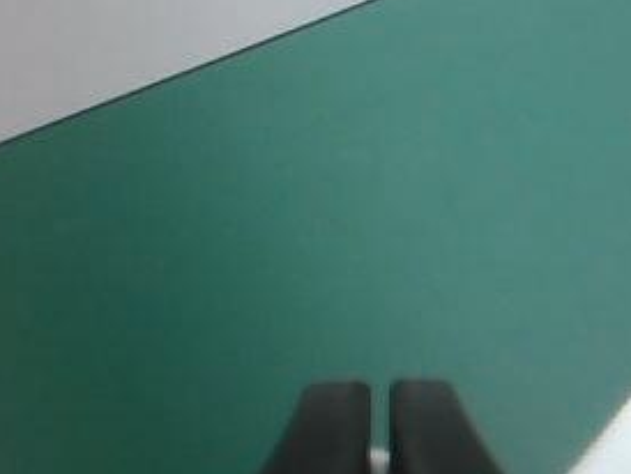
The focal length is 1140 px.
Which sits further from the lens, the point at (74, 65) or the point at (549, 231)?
point at (74, 65)
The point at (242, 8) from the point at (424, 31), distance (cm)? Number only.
8.8
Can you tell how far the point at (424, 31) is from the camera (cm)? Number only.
51.0
